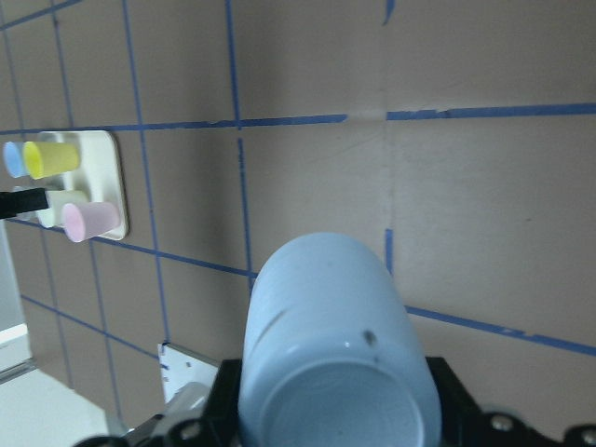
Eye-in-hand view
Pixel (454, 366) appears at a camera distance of 0.526 metres.
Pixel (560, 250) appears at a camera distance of 0.432 metres.
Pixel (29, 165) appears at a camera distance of 0.895 metres.
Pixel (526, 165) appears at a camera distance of 0.433 metres.
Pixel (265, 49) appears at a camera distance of 0.587 metres.
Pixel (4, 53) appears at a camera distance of 1.027 metres.
